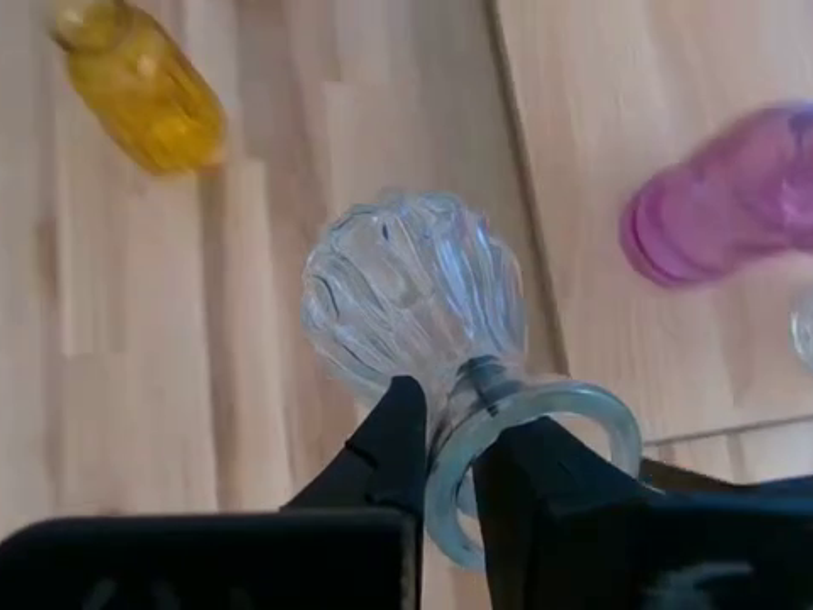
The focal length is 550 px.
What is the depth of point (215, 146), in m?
0.353
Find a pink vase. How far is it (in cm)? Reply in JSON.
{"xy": [805, 180], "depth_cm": 20.6}
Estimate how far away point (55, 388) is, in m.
0.331
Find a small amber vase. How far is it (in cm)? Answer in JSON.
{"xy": [153, 102], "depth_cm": 29.0}
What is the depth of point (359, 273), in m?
0.139
